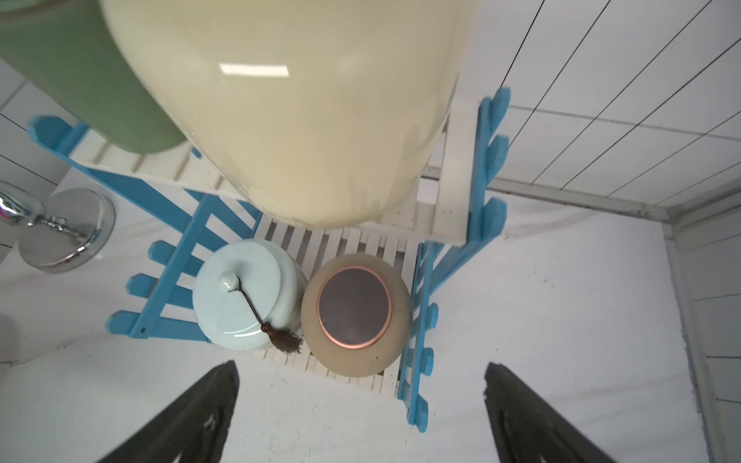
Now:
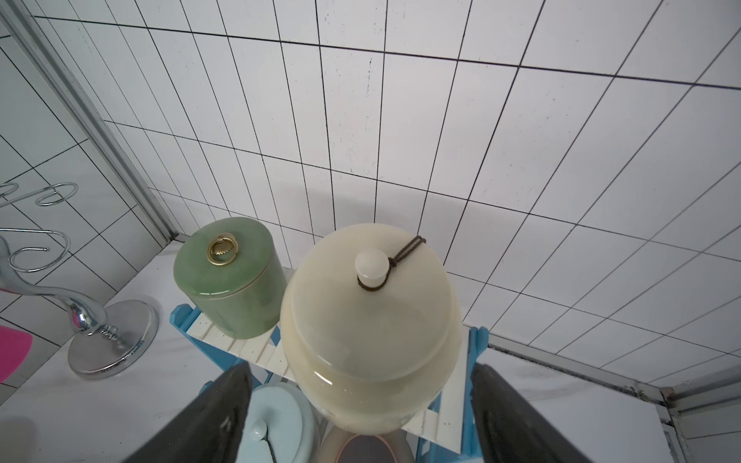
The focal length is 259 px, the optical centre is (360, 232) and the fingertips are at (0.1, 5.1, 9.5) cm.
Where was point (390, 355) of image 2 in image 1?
out of view
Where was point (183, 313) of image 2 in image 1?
[56, 132]
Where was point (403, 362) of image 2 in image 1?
out of view
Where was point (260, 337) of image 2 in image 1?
[176, 150]
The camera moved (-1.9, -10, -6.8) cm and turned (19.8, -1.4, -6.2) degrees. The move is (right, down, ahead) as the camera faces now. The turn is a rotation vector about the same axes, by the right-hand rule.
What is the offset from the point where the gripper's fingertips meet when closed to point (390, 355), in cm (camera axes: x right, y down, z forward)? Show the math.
Same point in image 1: out of view, so can't triangulate
Estimated depth: about 13.8 cm
Right of the camera: about 1.6 cm
Down from the camera: about 6.1 cm
Offset = (right, down, depth) - fingertips = (1.6, 6.1, 13.8) - (0.1, 5.1, 9.5) = (1.5, 1.0, 4.3) cm
Is that point where the fingertips would close? no
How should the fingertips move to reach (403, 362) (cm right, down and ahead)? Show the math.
Same point in image 1: out of view, so can't triangulate
Estimated depth: about 13.7 cm
Right of the camera: about 2.2 cm
Down from the camera: about 6.4 cm
Offset = (right, down, depth) - fingertips = (2.2, 6.4, 13.7) - (0.1, 5.1, 9.5) = (2.1, 1.3, 4.2) cm
Is that point where the fingertips would close? no
